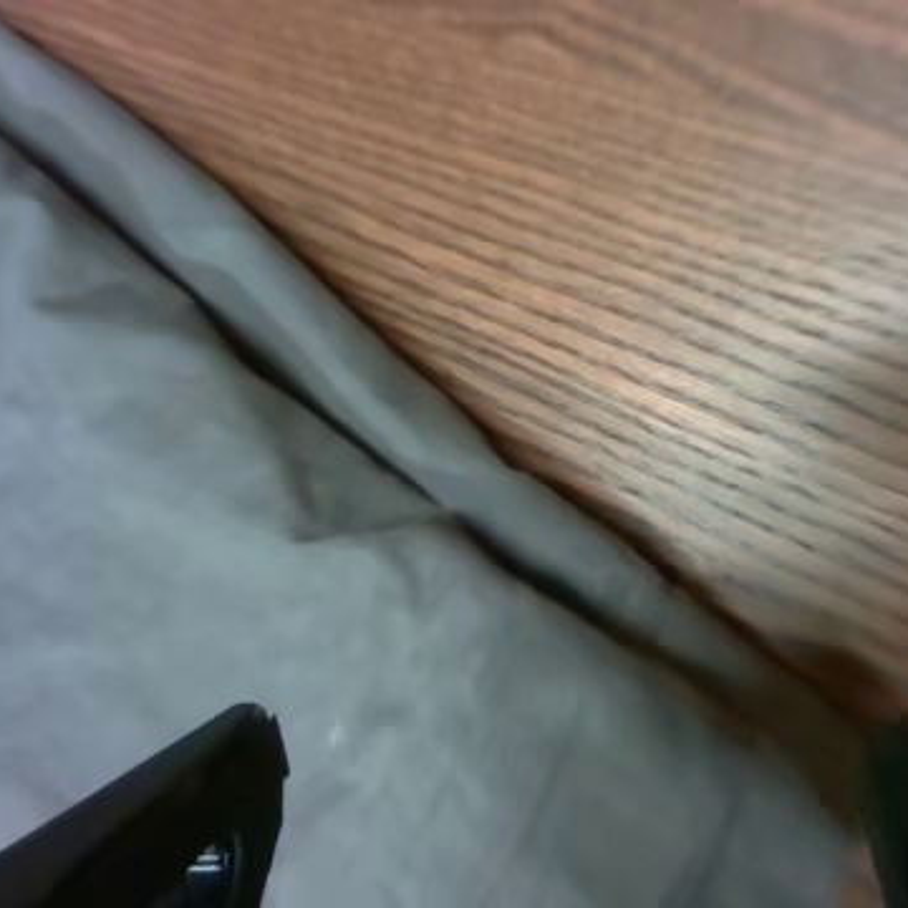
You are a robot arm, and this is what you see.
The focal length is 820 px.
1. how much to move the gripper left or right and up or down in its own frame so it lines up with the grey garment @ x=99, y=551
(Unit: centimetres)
11.5 to the left and 3.3 down
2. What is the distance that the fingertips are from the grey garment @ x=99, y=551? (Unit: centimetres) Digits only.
15.4
